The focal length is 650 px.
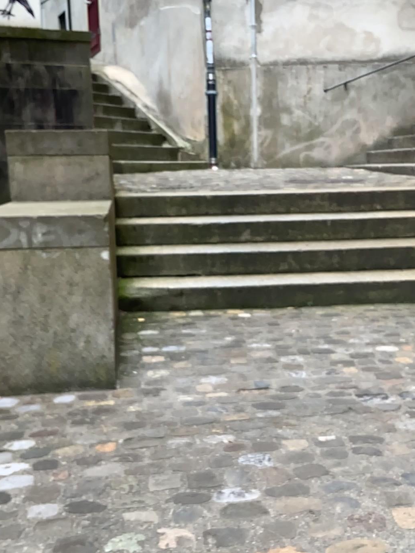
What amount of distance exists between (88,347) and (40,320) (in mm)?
203

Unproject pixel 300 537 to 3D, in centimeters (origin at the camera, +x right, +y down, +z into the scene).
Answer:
(21, 59, 146)

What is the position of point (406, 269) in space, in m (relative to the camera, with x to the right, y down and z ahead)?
(1.24, -0.05, 4.03)

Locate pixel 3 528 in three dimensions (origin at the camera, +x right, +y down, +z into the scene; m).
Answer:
(-0.47, 0.59, 1.53)

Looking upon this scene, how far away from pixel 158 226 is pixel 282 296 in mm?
993

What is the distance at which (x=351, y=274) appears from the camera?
398cm

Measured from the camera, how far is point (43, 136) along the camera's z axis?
3281 millimetres

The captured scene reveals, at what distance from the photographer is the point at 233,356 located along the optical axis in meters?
2.83

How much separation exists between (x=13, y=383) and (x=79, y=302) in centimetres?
39

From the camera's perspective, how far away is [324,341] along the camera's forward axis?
9.94 feet

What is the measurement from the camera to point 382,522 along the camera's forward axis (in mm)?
1507

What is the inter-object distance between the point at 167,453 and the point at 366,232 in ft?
9.39

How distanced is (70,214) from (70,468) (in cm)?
93

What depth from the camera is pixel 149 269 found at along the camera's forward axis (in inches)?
156

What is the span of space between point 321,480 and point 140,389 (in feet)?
3.02

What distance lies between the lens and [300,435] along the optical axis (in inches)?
79.1

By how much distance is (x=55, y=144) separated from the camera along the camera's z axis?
3261mm

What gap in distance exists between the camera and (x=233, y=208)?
4.52 metres
